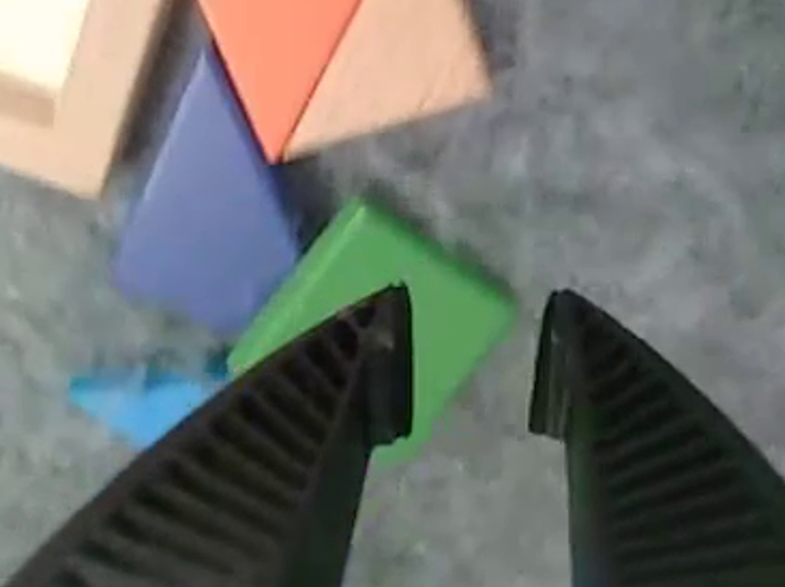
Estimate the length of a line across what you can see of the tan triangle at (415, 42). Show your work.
True span ≈ 2.2 cm
Edges: (356, 12), (488, 79)
Span in pixels = √((488 − 356)² + (79 − 12)²) = 148 px
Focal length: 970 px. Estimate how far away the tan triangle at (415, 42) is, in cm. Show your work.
Depth = focal length × true span ÷ span in pixels = 970 × 2.2 ÷ 148 = 14.4 cm
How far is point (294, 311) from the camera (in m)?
0.154
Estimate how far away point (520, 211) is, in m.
0.162
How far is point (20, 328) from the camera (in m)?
0.175
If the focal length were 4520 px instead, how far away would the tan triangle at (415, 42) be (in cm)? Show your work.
Depth = focal length × true span ÷ span in pixels = 4520 × 2.2 ÷ 148 = 67.2 cm
